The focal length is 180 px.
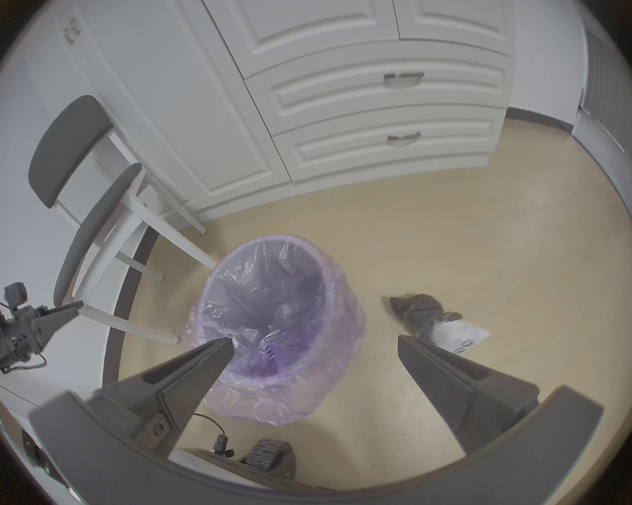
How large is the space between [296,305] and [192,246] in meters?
0.322

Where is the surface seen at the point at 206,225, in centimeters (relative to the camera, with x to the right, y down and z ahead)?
(-54.0, -13.1, 79.4)

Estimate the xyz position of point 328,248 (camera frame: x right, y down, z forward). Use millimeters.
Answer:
(39, -13, 544)

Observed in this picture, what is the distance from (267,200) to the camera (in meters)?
0.722

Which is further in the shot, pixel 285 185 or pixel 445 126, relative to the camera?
pixel 285 185

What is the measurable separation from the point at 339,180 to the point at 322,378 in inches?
24.40

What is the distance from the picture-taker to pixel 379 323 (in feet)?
1.312

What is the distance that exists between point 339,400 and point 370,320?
7.88 inches

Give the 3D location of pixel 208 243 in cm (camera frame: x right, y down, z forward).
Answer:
(-47.5, -3.9, 72.1)

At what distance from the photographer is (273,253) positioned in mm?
295

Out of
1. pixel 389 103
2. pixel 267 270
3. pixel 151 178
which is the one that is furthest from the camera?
pixel 151 178

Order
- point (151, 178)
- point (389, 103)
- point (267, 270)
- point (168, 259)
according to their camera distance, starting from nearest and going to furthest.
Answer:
point (267, 270) < point (389, 103) < point (151, 178) < point (168, 259)

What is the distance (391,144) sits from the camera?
19.63 inches

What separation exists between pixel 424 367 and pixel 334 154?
0.601m

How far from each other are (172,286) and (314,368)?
31.14 inches

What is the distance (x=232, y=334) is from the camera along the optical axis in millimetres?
262

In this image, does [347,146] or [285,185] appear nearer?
[347,146]

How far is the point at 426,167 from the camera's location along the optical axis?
0.566 m

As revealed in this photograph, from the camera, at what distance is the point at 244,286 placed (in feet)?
0.977

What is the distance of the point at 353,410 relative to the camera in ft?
1.036

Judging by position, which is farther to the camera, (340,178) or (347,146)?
(340,178)

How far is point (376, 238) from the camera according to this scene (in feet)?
1.689

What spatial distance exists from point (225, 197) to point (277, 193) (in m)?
0.223
